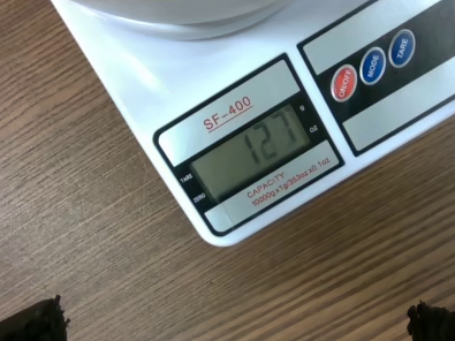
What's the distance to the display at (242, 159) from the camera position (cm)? 16.4 cm
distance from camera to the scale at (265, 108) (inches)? 6.3 in
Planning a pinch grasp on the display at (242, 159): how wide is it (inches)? 0.8 in
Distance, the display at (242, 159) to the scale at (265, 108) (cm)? 2.4 cm
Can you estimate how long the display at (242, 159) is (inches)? 2.0 in
